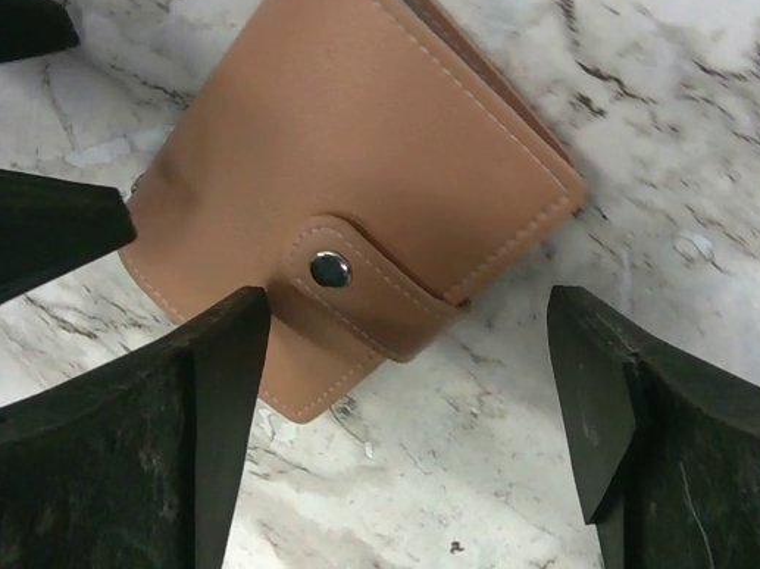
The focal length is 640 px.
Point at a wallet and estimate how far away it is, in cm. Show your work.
Pixel: (362, 175)
Edges: (218, 67), (452, 321)
Size in the image = sqrt((452 - 218)^2 + (321 - 67)^2) = 345 px
True size: about 7.7 cm
Depth = focal length * true size / size in the image = 640 * 7.7 / 345 = 14.3 cm
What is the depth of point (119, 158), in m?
0.182
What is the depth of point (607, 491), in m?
0.103
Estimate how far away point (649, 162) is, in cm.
13.5
